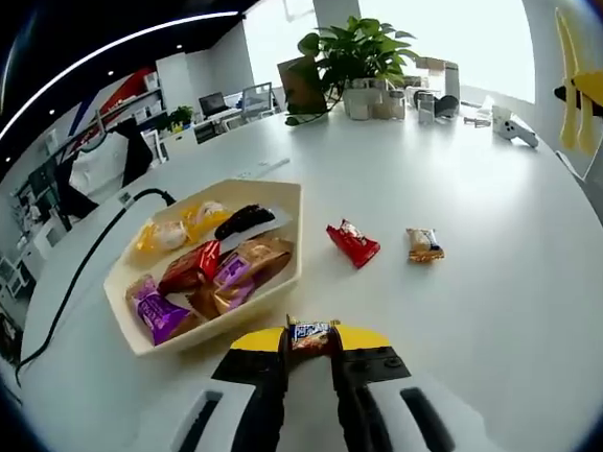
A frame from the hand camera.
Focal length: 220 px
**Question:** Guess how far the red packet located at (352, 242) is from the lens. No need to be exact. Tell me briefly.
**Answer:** Roughly 16 centimeters.

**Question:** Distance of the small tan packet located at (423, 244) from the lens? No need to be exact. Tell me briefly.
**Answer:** Roughly 15 centimeters from the viewpoint.

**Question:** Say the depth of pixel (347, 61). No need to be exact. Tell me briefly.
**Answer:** Maybe 51 centimeters.

